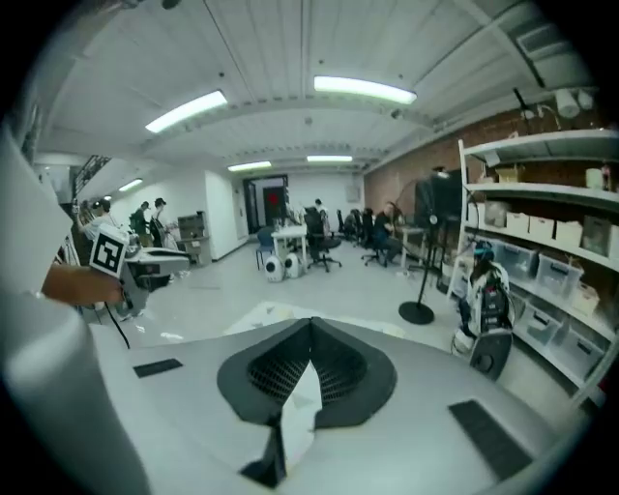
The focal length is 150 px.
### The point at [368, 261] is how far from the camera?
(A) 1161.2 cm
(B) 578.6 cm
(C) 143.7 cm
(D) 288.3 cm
D

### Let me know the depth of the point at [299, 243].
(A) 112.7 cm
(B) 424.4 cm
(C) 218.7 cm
B

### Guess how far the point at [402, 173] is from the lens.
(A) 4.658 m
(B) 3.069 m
B

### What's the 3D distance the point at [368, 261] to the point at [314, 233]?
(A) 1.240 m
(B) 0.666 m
A

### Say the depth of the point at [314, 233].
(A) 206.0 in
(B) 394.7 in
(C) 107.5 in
C

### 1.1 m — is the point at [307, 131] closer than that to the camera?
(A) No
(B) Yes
A

